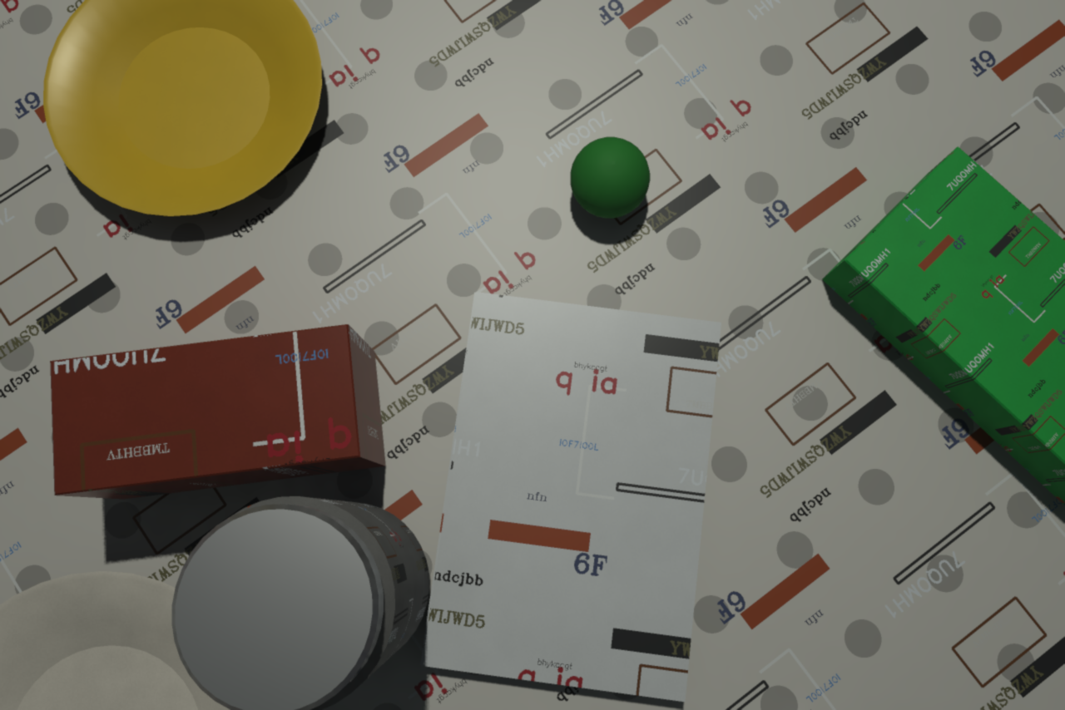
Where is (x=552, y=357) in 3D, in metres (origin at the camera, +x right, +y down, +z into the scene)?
(0.010, 0.001, 0.486)

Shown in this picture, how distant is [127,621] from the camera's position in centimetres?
46.5

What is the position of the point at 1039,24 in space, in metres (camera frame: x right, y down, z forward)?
(0.293, -0.191, 0.531)

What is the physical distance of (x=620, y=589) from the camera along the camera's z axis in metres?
0.465

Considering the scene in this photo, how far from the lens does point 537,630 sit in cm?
46.2

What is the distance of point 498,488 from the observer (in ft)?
1.556

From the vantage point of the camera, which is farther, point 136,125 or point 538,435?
point 136,125

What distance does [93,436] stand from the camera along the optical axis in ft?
1.378

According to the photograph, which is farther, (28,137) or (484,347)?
(28,137)

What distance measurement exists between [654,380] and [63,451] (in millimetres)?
287

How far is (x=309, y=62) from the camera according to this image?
509mm

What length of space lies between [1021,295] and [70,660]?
0.515 meters

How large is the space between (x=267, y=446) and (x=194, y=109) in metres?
0.219

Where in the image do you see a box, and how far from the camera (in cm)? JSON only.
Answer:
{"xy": [215, 414], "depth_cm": 42.1}

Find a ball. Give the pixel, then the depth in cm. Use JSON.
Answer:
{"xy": [610, 177], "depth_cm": 47.3}

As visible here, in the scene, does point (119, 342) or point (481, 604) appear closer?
point (481, 604)

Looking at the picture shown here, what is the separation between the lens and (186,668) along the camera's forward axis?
33.7 cm

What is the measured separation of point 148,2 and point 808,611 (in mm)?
493

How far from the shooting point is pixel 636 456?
47.7 centimetres
